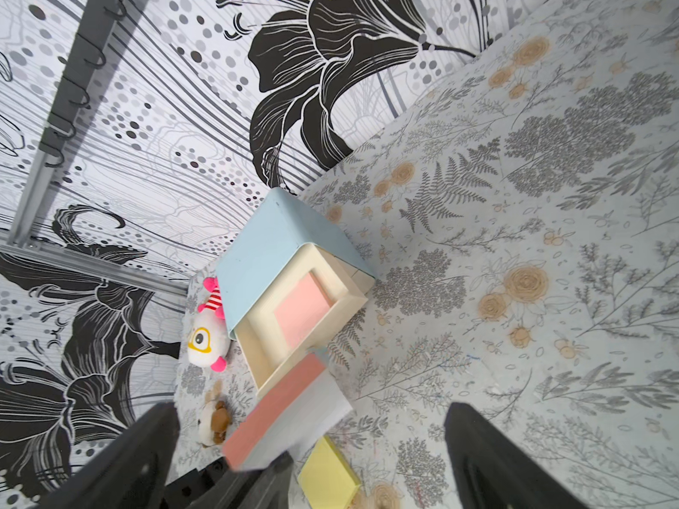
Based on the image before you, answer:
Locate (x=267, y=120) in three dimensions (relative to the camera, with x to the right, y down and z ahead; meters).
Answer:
(-0.137, -0.233, 0.526)

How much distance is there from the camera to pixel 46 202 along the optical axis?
22.46 inches

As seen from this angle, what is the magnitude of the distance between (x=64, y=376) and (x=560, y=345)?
3.108 ft

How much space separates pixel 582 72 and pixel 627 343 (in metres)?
0.296

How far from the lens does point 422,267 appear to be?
0.421m

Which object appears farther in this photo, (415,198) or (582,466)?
(415,198)

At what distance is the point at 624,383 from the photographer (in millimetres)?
274

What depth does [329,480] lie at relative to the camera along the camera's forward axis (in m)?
0.394

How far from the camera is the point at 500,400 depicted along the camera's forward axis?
1.053 feet

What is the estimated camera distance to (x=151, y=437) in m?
0.075

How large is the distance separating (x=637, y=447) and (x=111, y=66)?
2.407ft

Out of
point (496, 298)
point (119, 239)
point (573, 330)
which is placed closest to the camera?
point (573, 330)

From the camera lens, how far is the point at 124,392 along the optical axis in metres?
0.709

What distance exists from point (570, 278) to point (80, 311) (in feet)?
3.275

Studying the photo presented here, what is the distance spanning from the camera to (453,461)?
0.315 ft

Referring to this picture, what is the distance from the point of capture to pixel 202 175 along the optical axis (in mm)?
594

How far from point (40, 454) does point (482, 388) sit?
2.826 feet

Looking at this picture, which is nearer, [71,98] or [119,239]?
[71,98]

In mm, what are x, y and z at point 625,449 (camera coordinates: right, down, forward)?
(232, 149, 261)

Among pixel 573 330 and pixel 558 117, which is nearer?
pixel 573 330

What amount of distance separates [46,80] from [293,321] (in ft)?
1.682

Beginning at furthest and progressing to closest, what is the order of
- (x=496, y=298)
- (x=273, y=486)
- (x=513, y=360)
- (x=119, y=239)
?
(x=119, y=239)
(x=496, y=298)
(x=513, y=360)
(x=273, y=486)

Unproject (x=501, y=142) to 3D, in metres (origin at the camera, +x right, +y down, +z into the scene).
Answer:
(0.213, -0.140, 0.409)
